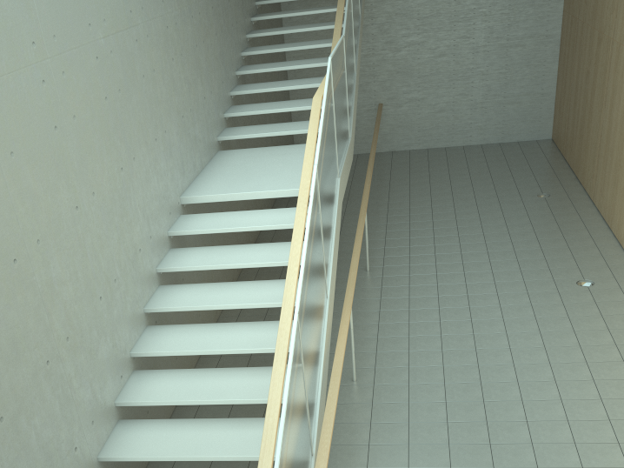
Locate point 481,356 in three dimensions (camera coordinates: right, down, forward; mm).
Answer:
(1634, 1162, 7138)

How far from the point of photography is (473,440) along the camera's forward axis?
5.83m

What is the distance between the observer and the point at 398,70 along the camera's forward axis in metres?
14.4

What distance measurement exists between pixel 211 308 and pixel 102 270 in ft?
3.38

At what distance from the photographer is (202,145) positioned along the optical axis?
8.46 meters

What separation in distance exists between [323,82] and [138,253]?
8.59 feet

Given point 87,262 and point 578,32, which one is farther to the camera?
point 578,32

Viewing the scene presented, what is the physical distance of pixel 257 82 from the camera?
1175 centimetres

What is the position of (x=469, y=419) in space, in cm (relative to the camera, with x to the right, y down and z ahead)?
(134, 154, 612)

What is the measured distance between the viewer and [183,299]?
20.6 ft

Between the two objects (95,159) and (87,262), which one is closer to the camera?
(87,262)

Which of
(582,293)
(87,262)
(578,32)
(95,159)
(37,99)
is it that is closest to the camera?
(37,99)

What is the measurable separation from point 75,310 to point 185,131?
3.29 meters

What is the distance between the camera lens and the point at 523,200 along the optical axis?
11.4 meters

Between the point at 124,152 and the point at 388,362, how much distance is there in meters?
3.08

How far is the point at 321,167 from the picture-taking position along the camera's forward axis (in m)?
5.98

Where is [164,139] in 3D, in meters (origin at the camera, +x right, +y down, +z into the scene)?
(-1.35, -0.82, 7.16)

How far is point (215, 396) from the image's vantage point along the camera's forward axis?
5.31 metres

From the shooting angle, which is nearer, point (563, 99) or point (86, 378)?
point (86, 378)

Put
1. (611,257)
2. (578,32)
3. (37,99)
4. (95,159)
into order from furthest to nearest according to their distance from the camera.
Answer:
(578,32) > (611,257) > (95,159) > (37,99)

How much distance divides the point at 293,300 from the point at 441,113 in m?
10.3

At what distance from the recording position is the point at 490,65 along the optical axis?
559 inches

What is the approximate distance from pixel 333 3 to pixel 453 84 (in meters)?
2.50
